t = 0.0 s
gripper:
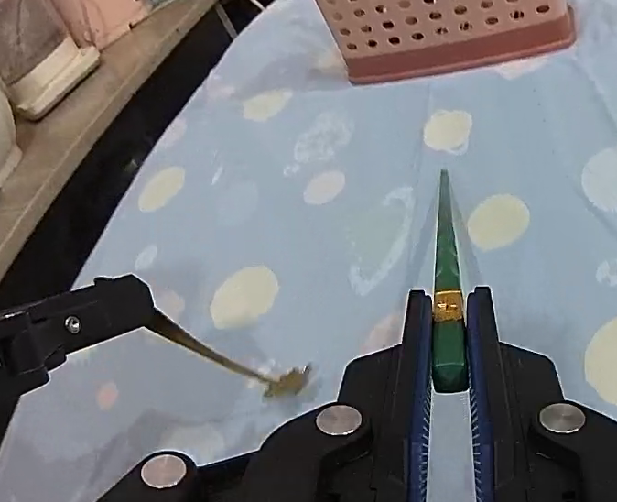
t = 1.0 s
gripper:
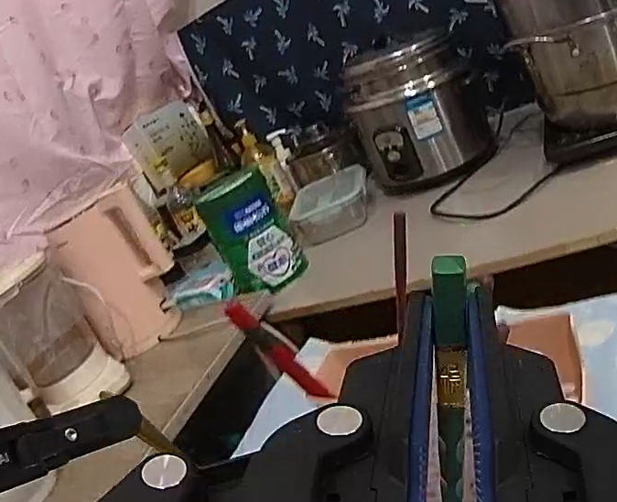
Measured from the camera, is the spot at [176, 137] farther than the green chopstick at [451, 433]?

Yes.

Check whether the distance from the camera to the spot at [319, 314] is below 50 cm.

No.

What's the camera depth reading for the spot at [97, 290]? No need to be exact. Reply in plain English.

Its depth is about 86 cm.

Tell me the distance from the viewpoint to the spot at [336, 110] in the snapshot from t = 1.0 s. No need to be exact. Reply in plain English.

Somewhere near 137 cm.

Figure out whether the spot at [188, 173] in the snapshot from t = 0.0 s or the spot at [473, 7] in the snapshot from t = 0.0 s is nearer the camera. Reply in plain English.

The spot at [473, 7] in the snapshot from t = 0.0 s.

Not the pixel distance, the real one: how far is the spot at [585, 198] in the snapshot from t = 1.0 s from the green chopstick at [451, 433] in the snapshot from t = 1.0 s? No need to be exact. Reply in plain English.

Around 70 cm.

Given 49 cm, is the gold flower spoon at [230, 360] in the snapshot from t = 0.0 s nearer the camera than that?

Yes.

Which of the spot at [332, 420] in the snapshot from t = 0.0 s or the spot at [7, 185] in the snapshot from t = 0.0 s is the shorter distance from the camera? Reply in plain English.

The closer one is the spot at [332, 420] in the snapshot from t = 0.0 s.

